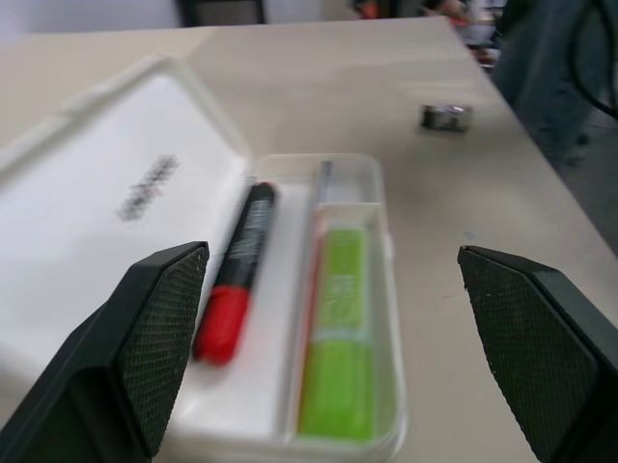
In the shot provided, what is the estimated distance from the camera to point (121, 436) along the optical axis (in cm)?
6.2

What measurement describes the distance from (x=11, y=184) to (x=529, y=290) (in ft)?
0.488

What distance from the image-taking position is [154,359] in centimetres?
6.8

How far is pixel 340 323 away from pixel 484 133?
0.739ft

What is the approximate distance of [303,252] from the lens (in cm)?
21.3

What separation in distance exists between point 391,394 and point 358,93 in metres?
0.305

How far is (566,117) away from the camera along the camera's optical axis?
85.6 centimetres

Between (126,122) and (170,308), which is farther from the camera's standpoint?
(126,122)

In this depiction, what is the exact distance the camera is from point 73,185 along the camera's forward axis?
0.465ft

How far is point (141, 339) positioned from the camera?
0.064 m

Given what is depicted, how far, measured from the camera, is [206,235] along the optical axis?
0.673 ft

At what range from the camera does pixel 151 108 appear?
0.196m

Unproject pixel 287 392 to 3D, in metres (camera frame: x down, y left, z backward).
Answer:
(0.065, 0.009, -0.153)

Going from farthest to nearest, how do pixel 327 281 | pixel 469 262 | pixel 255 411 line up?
1. pixel 327 281
2. pixel 255 411
3. pixel 469 262

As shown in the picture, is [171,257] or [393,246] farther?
[393,246]

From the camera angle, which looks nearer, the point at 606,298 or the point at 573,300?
the point at 573,300

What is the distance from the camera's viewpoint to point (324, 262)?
0.192m

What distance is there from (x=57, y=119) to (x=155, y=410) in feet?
0.410

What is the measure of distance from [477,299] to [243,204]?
0.156 meters

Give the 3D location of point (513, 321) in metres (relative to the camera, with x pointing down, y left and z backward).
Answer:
(0.018, -0.042, -0.078)

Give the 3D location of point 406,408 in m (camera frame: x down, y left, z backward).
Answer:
(0.067, -0.037, -0.143)

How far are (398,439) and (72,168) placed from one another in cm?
15.6

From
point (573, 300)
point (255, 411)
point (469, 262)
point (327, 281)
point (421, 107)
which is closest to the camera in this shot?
point (573, 300)
